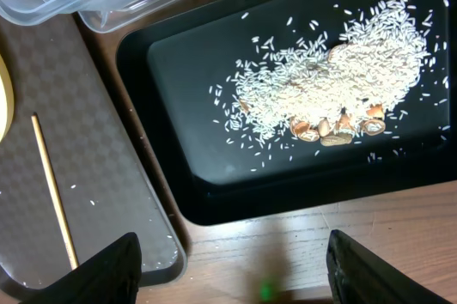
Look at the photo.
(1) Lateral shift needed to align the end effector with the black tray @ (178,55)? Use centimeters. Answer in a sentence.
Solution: The TCP must translate sideways to align with the black tray @ (178,55), by 4.7cm to the left.
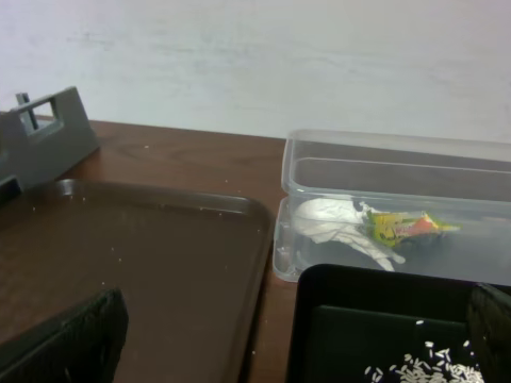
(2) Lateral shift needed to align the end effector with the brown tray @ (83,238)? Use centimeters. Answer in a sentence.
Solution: The TCP must translate sideways to align with the brown tray @ (83,238), by 21.7cm to the left.
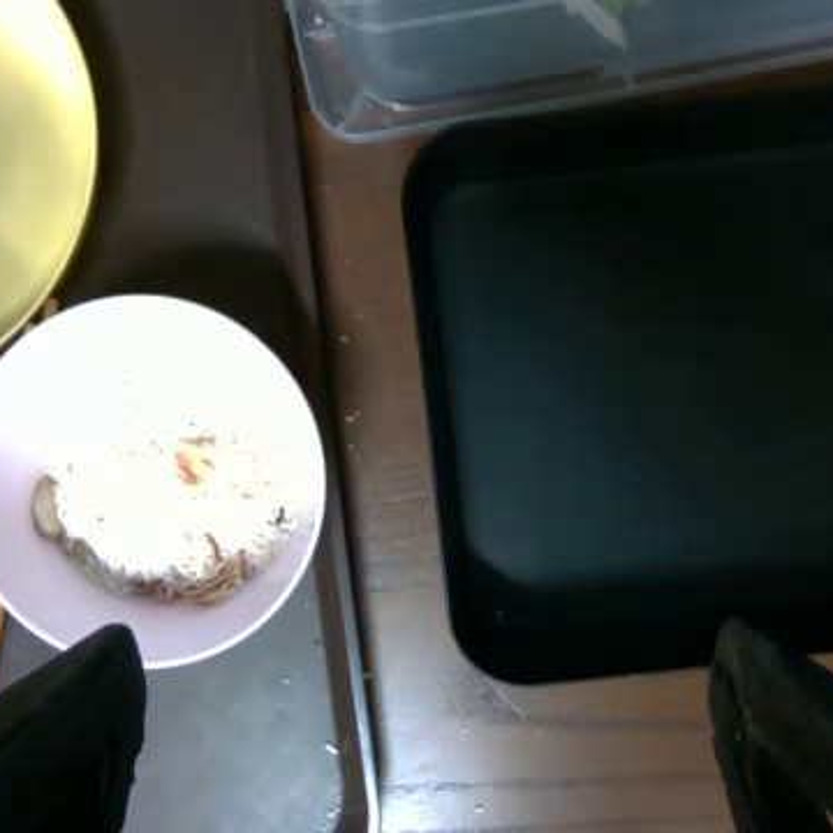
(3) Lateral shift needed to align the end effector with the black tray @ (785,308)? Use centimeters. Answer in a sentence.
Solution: The TCP must translate sideways to align with the black tray @ (785,308), by 14.0cm to the right.
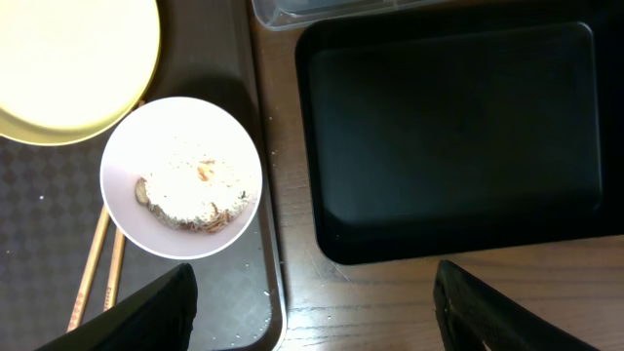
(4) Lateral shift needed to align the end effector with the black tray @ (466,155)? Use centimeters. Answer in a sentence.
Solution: The TCP must translate sideways to align with the black tray @ (466,155), by 13.8cm to the right.
